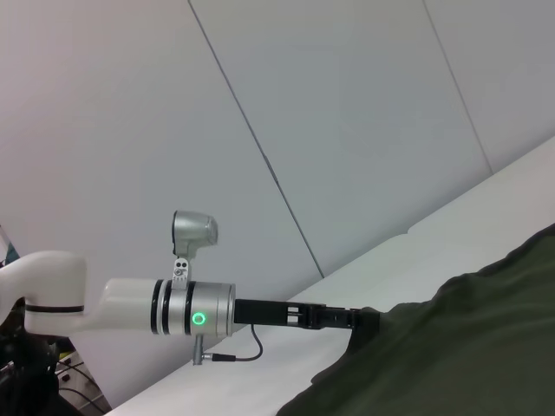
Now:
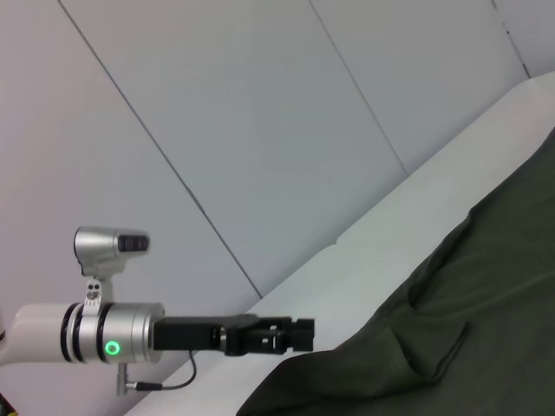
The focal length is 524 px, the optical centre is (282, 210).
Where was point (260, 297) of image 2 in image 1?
[322, 277]
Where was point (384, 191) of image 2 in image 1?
[464, 187]
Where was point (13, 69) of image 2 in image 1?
[114, 19]
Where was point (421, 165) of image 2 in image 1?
[507, 164]
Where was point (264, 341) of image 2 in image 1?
[336, 318]
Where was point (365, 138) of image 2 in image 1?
[452, 128]
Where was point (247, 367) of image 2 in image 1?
[306, 342]
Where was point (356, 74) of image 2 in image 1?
[452, 61]
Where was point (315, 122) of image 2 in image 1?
[402, 106]
